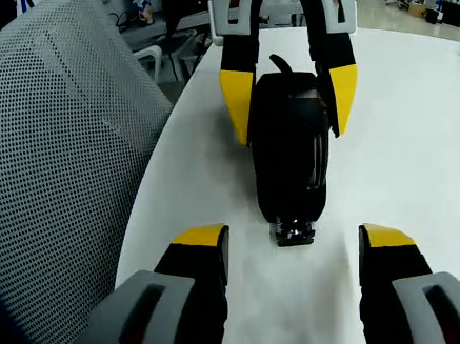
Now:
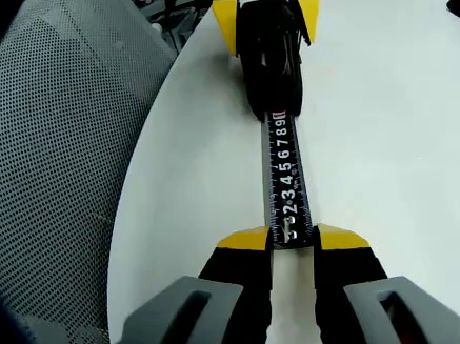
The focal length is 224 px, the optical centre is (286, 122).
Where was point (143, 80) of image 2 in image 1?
[135, 135]
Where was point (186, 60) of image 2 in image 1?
[185, 111]
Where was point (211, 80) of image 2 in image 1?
[213, 149]
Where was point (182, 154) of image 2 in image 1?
hidden
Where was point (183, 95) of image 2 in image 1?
[181, 165]
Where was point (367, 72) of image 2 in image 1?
[391, 150]
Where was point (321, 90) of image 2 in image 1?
[342, 177]
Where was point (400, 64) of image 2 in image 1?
[423, 138]
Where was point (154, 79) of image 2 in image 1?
[147, 133]
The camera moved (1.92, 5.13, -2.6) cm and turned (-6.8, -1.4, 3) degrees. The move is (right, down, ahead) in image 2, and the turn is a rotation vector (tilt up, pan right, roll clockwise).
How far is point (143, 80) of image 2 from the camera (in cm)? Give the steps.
Same point in image 1: (135, 135)
Lens distortion: too large to triangulate
Estimated depth: about 23.6 cm
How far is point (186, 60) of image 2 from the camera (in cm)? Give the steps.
Same point in image 1: (185, 111)
Lens distortion: too large to triangulate
Estimated depth: about 27.4 cm
